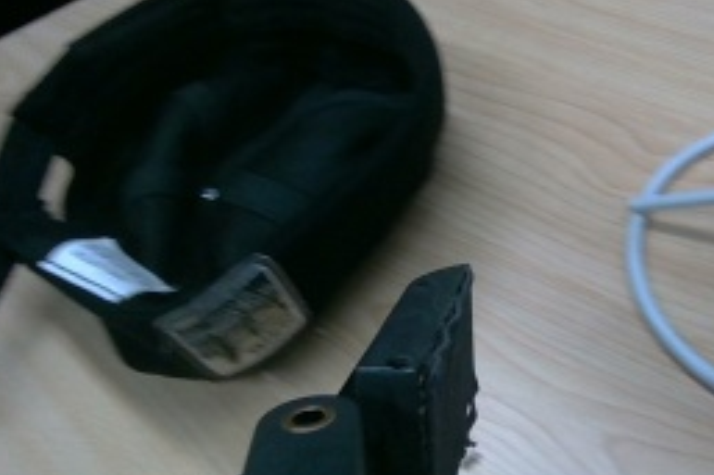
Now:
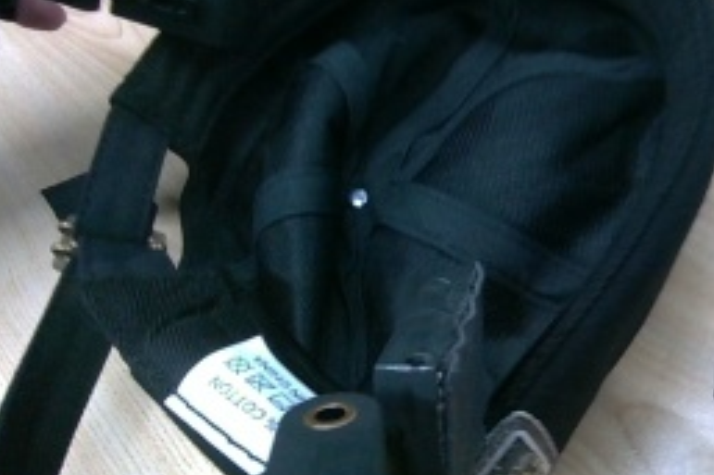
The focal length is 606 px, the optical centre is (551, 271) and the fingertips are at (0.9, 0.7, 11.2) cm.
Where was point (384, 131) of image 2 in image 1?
[233, 148]
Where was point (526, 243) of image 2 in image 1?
[316, 205]
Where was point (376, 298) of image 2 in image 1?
[214, 249]
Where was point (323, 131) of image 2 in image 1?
[178, 142]
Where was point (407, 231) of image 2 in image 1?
[236, 203]
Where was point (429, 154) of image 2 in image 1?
[253, 154]
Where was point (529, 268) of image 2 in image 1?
[317, 220]
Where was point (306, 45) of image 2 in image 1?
[169, 83]
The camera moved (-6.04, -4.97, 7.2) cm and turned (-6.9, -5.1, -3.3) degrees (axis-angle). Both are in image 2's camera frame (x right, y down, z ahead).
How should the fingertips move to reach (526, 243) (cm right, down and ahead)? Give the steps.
Match in image 1: (316, 205)
Lens distortion: small
Without the rotation = (316, 205) rotated by (6.9, 5.1, 3.3) degrees = (378, 121)
Parallax in x = 378 − 526 = -148 px
Pixels from centre = 378 − 551 = -173 px
Depth = (focal length × move right − pixels from centre × move ahead) / parallax = (606 × (-6.04) − (-173) × 7.2) / (-148) = (-3660.24 − (-1245.6)) / (-148) = -2414.64 / (-148) = 16.3 cm
Right of the camera = (x − centre x) × depth / focal length = (526 − 551) × 16.3 / 606 = -0.7 cm
Down from the camera = (y − centre y) × depth / focal length = (243 − 271) × 16.3 / 606 = -0.8 cm
Offset = (right, down, depth) − fingertips = (-0.7, -0.8, 16.3) − (0.9, 0.7, 11.2) = (-1.6, -1.5, 5.1) cm
Would closing now pinch that exact spot? no
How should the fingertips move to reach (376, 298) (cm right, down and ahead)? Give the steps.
Match in image 1: (214, 249)
Lens distortion: small
Without the rotation = (214, 249) rotated by (6.9, 5.1, 3.3) degrees = (281, 160)
Parallax in y = 160 − 298 = -138 px
Pixels from centre = 160 − 271 = -111 px
Depth = (focal length × move down − pixels from centre × move ahead) / parallax = (606 × (-4.97) − (-111) × 7.2) / (-138) = (-3011.82 − (-799.2)) / (-138) = -2212.62 / (-138) = 16.0 cm
Right of the camera = (x − centre x) × depth / focal length = (376 − 551) × 16.0 / 606 = -4.6 cm
Down from the camera = (y − centre y) × depth / focal length = (298 − 271) × 16.0 / 606 = 0.7 cm
Offset = (right, down, depth) − fingertips = (-4.6, 0.7, 16.0) − (0.9, 0.7, 11.2) = (-5.5, 0.0, 4.8) cm
Would closing now pinch that exact spot? no
